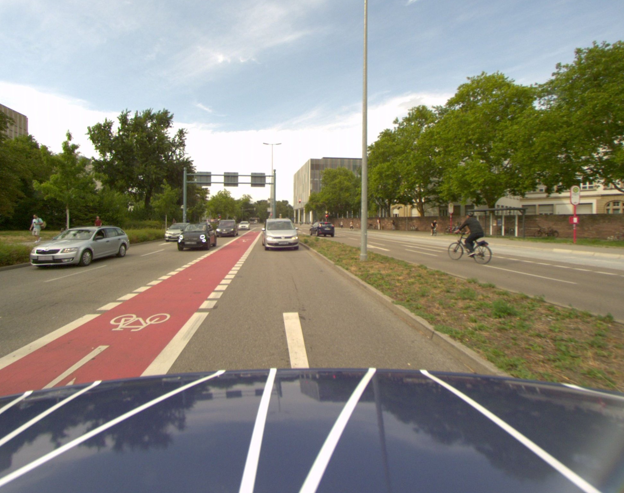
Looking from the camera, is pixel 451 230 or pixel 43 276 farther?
pixel 451 230

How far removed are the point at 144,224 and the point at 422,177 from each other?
37160 mm

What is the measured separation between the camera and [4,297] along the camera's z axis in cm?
611

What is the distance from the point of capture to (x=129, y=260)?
12456mm

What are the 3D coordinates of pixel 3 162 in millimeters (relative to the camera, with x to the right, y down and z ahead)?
(-22045, -5932, 17764)

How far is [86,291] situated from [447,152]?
130 feet

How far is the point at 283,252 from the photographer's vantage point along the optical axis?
16058 mm

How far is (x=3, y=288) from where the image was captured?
22.7 feet

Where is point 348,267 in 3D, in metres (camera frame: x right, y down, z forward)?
(1.18, 0.68, 10.30)

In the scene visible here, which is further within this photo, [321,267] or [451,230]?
[451,230]

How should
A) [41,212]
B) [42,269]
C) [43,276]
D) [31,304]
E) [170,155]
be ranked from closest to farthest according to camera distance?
[31,304]
[43,276]
[42,269]
[41,212]
[170,155]

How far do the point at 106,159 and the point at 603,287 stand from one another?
45304 mm

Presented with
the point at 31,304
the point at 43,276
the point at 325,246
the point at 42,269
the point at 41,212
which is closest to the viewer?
the point at 31,304

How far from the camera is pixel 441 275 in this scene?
369 inches

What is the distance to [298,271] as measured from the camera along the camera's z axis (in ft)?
32.4

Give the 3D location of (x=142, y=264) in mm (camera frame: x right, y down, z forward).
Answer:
(-6940, 738, 11261)

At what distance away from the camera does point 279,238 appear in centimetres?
1476

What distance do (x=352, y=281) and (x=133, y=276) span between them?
6671 millimetres

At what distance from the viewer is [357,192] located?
168ft

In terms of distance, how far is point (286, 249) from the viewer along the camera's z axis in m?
16.9

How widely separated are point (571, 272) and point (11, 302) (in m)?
16.8

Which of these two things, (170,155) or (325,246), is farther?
(170,155)

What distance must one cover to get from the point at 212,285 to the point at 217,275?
1527 mm
